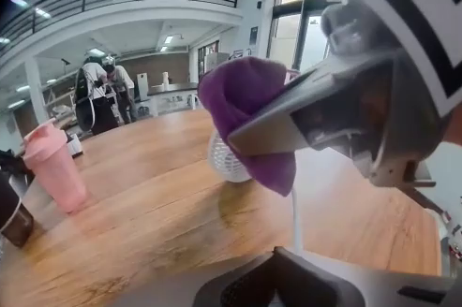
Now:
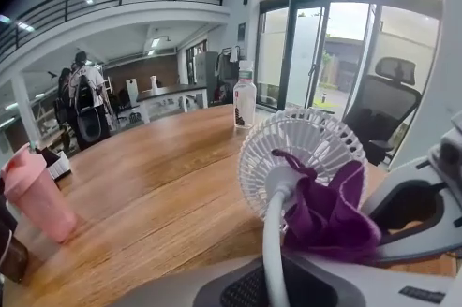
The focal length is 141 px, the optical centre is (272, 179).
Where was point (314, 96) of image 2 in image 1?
hidden
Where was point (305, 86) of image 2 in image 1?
hidden
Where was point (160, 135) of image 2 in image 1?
[168, 128]
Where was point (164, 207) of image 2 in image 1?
[170, 188]
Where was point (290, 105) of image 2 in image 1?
hidden
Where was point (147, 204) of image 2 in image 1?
[155, 185]
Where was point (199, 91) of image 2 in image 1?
hidden
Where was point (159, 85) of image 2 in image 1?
[170, 82]
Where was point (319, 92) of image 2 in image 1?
hidden
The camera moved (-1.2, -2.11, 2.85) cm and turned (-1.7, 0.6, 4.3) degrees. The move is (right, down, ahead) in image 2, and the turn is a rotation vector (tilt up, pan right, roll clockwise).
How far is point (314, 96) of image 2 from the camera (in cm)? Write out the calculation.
In image 1: hidden, so can't triangulate
Estimated depth ≈ 260.6 cm
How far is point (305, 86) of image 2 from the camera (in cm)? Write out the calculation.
In image 1: hidden, so can't triangulate
Estimated depth ≈ 259.9 cm
